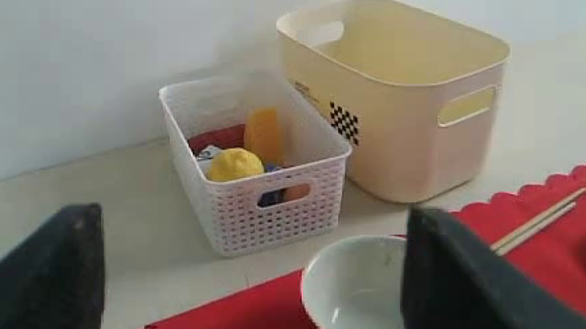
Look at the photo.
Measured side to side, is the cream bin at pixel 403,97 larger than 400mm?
No.

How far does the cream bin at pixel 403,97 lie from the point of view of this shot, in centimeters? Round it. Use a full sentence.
The distance from the camera to the cream bin at pixel 403,97 is 61cm.

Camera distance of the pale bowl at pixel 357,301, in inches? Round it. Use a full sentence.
The pale bowl at pixel 357,301 lies at roughly 21in from the camera.

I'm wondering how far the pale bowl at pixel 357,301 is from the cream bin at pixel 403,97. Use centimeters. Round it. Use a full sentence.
The vector from the cream bin at pixel 403,97 to the pale bowl at pixel 357,301 has a length of 19cm.

